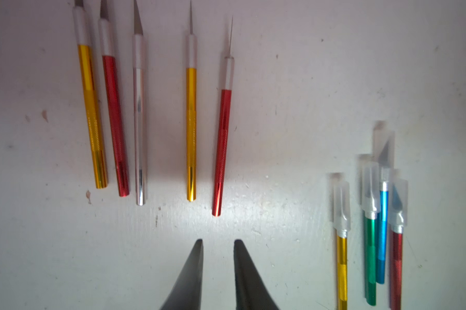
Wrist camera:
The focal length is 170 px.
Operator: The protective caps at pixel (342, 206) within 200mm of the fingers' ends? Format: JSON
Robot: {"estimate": true}
